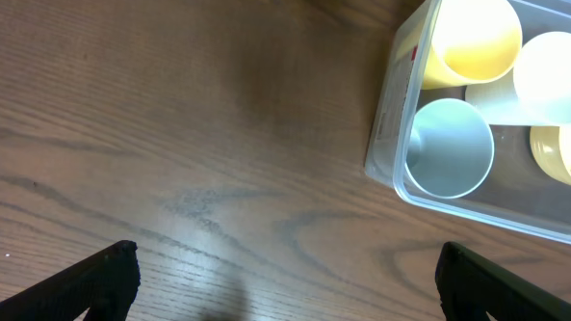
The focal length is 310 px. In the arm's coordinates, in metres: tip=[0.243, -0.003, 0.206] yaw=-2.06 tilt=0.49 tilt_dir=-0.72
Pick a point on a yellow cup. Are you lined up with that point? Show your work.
Yellow cup: at (560, 143)
Where the gripper would land: (255, 186)
Offset right in the image: about 0.277 m
Offset up in the image: about 0.044 m
Image right, in the arm's axes = (cos(yaw), sin(yaw)) = (cos(-2.06), sin(-2.06)) = (-0.470, -0.883)
Image up, in the arm's axes = (-sin(yaw), cos(yaw)) = (0.883, -0.470)
Move = offset right * image right + offset up * image up = 0.277 * (-0.470, -0.883) + 0.044 * (0.883, -0.470) = (-0.091, -0.265) m
Goal = tip + move = (0.243, -0.003) + (-0.091, -0.265) = (0.152, -0.268) m
Length of the move = sqrt((-0.091)^2 + (-0.265)^2) = 0.280 m
Lined up (within 0.02 m)? 0.280 >= 0.02, so no
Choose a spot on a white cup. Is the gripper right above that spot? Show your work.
White cup: at (451, 150)
Where the gripper would land: (255, 186)
Offset right in the image: about 0.172 m
Offset up in the image: about 0.036 m
Image right, in the arm's axes = (cos(yaw), sin(yaw)) = (cos(-2.06), sin(-2.06)) = (-0.470, -0.883)
Image up, in the arm's axes = (-sin(yaw), cos(yaw)) = (0.883, -0.470)
Move = offset right * image right + offset up * image up = 0.172 * (-0.470, -0.883) + 0.036 * (0.883, -0.470) = (-0.049, -0.169) m
Goal = tip + move = (0.243, -0.003) + (-0.049, -0.169) = (0.194, -0.172) m
Length of the move = sqrt((-0.049)^2 + (-0.169)^2) = 0.176 m
Lined up (within 0.02 m)? 0.176 >= 0.02, so no
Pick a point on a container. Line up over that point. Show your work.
Container: at (522, 201)
Where the gripper would land: (255, 186)
Offset right in the image: about 0.291 m
Offset up in the image: about -0.019 m
Image right, in the arm's axes = (cos(yaw), sin(yaw)) = (cos(-2.06), sin(-2.06)) = (-0.470, -0.883)
Image up, in the arm's axes = (-sin(yaw), cos(yaw)) = (0.883, -0.470)
Move = offset right * image right + offset up * image up = 0.291 * (-0.470, -0.883) + (-0.019) * (0.883, -0.470) = (-0.154, -0.248) m
Goal = tip + move = (0.243, -0.003) + (-0.154, -0.248) = (0.089, -0.251) m
Length of the move = sqrt((-0.154)^2 + (-0.248)^2) = 0.292 m
Lined up already (within 0.02 m)? 0.292 >= 0.02, so no
